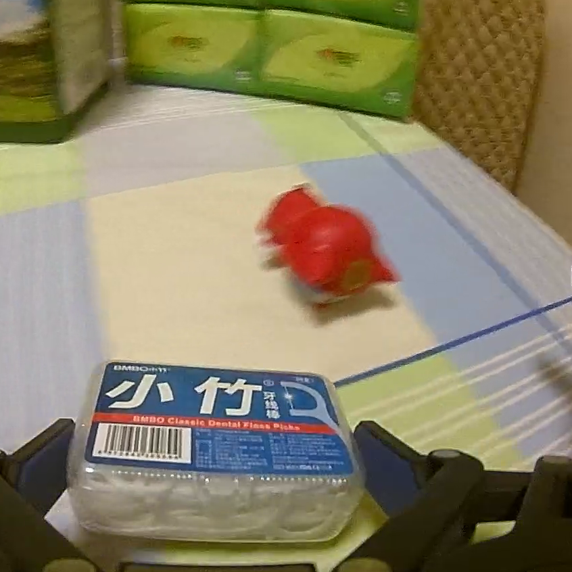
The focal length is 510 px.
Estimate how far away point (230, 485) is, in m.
0.120
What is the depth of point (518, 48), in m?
0.570
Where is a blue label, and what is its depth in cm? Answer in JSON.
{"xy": [216, 452], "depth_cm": 12.7}
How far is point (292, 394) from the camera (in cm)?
15.0
